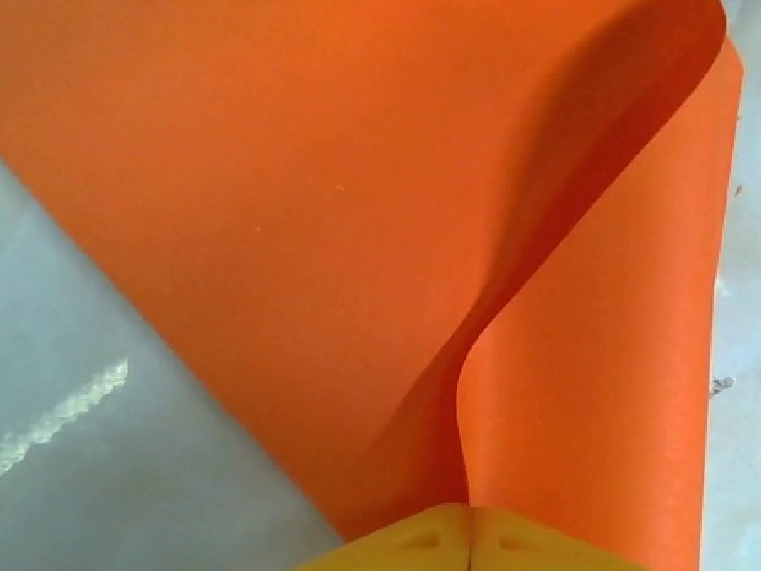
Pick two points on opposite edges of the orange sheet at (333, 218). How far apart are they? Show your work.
Real size ≈ 9.6 cm
Opposite edges: (36, 193), (716, 252)
Size in pixels = √((716 - 36)² + (252 - 193)²) = 683 px
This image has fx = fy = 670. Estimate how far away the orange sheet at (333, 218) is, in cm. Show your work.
Distance = focal length · real size / size in pixels = 670 · 9.6 / 683 = 9.4 cm
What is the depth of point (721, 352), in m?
0.114
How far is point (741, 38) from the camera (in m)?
0.111
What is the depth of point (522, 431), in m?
0.097
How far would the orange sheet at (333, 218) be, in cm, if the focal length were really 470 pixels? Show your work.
Distance = focal length · real size / size in pixels = 470 · 9.6 / 683 = 6.6 cm
